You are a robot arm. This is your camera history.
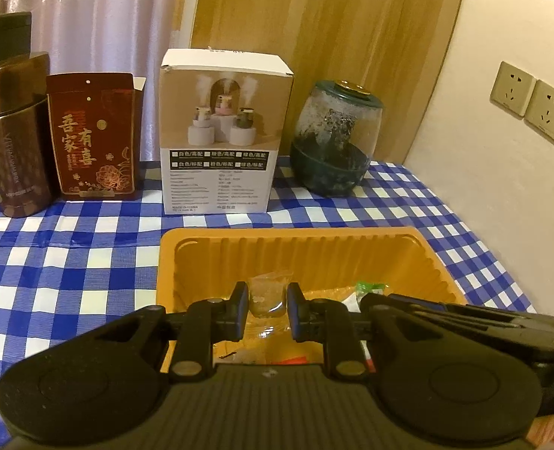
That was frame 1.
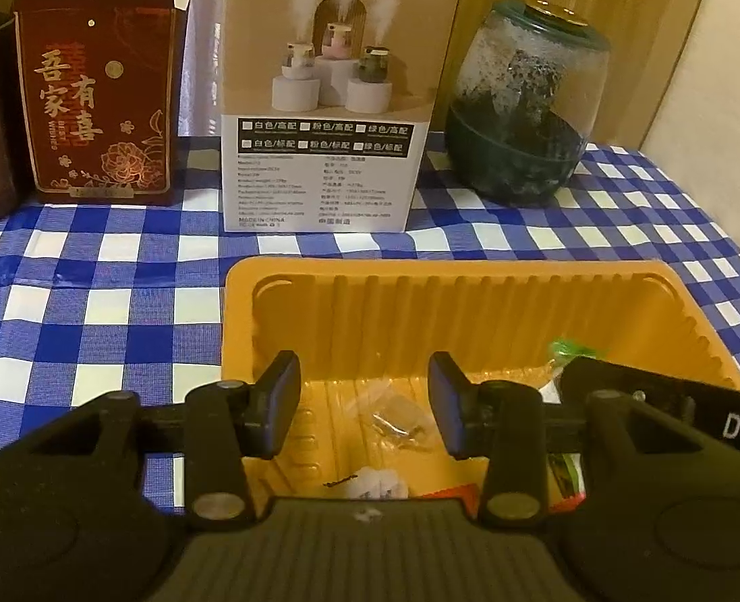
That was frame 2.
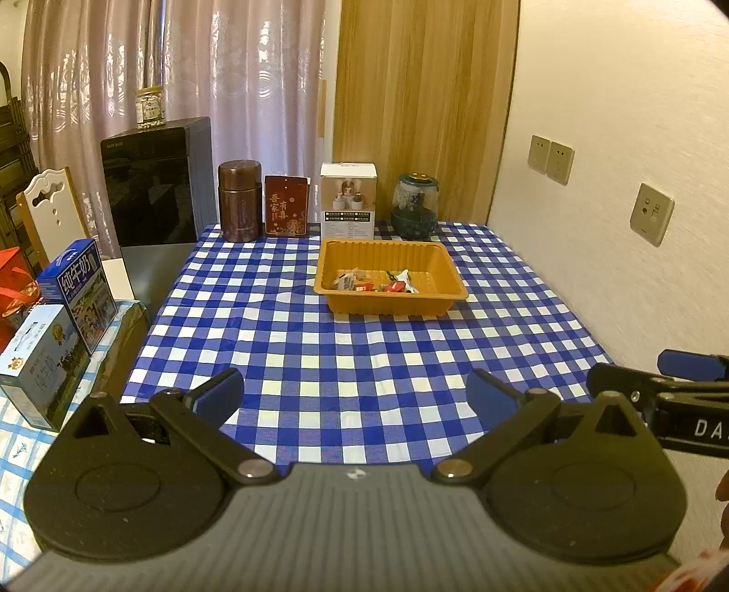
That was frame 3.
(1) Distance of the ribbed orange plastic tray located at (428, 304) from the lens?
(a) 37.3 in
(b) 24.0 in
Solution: b
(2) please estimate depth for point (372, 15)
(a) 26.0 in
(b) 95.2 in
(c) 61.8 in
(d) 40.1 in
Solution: a
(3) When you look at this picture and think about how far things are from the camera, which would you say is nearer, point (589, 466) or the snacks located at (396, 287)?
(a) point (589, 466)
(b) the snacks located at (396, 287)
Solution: a
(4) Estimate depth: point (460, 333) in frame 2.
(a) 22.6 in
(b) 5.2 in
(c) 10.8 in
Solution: c
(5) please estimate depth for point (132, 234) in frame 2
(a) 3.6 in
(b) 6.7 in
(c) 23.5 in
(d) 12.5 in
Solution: d
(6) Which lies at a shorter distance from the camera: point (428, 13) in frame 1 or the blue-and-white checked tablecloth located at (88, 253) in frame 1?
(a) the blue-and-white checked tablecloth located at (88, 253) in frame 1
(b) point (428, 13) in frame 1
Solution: a
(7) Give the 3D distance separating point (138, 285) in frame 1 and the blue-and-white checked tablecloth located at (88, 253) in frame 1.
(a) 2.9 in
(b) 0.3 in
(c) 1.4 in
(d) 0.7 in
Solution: a
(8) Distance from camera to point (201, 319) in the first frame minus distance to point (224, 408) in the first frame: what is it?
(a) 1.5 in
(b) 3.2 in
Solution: a
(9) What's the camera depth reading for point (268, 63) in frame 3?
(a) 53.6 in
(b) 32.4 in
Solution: a
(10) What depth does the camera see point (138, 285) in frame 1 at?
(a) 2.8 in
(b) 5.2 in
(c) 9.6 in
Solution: c
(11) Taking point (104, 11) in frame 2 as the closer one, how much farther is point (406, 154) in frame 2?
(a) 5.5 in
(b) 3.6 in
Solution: b
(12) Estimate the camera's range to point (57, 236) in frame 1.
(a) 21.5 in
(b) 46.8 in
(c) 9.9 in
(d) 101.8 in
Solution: c
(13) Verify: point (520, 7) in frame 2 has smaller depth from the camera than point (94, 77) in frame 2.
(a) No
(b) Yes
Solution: a
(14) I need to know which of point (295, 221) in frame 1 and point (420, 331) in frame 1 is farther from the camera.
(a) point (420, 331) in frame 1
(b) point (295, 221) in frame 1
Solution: b
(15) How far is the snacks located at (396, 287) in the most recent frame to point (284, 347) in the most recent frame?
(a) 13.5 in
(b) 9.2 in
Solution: b
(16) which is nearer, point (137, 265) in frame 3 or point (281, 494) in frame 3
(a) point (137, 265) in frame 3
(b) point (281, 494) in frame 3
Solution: b
